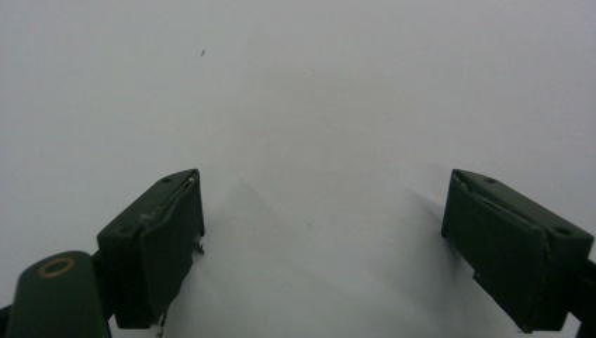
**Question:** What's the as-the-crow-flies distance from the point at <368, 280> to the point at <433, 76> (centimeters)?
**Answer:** Best guess: 9.5 cm.

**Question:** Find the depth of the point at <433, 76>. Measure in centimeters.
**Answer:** I'd say 13.6 cm.

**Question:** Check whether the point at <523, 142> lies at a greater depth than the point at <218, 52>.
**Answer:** No

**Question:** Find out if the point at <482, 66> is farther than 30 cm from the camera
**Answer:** No

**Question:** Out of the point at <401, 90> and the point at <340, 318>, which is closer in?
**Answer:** I'd say the point at <340, 318>.

